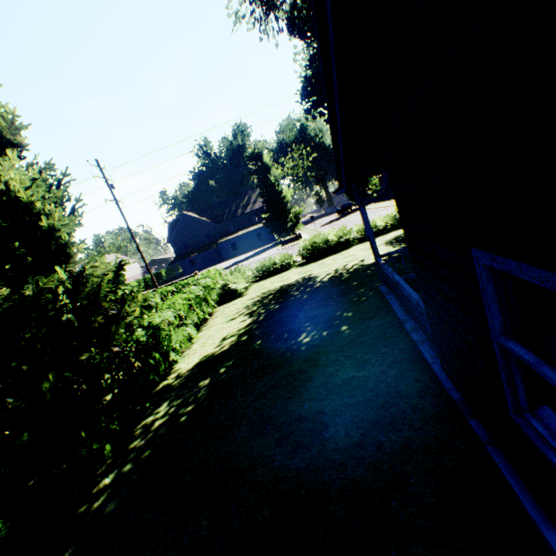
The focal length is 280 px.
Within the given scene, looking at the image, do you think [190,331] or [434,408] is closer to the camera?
[434,408]

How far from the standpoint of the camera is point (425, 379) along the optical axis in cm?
480

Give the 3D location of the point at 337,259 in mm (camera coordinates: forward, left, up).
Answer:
(16703, -3576, 1122)

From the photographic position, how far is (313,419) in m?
4.88

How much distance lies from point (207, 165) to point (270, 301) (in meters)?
66.4

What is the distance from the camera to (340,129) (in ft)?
10.6

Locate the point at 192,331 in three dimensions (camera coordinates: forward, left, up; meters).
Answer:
(11.28, 3.47, -2.17)

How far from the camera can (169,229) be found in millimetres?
58094

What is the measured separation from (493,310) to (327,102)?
2.51m

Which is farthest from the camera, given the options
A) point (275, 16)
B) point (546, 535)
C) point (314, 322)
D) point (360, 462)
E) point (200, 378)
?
point (275, 16)

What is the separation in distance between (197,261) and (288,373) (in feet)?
174

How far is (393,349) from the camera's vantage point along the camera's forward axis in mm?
5961

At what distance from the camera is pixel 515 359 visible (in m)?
2.24

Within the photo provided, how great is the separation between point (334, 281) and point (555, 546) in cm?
1038

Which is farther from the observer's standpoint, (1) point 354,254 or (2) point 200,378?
(1) point 354,254

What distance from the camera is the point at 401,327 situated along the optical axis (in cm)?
670

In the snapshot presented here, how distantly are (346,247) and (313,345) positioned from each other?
13109 mm

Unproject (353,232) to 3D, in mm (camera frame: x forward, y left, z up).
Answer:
(19609, -5301, 3217)

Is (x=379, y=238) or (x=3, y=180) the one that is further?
(x=379, y=238)

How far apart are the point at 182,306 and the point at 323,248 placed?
10624 mm

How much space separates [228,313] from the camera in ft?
46.0

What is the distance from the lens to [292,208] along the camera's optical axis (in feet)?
143

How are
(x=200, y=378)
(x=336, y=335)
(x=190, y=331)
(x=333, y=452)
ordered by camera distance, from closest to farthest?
(x=333, y=452)
(x=336, y=335)
(x=200, y=378)
(x=190, y=331)
